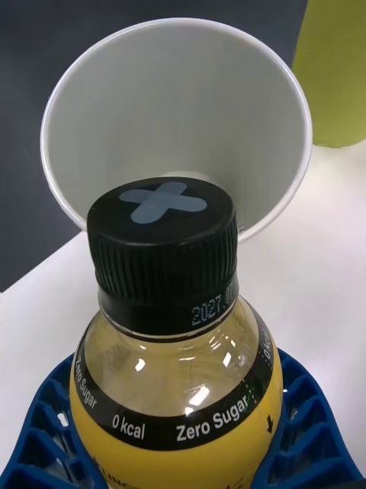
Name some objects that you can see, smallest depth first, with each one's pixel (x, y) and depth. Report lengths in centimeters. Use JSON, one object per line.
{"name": "white cup", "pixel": [210, 99], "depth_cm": 32.2}
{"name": "green cup", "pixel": [329, 64], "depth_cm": 33.7}

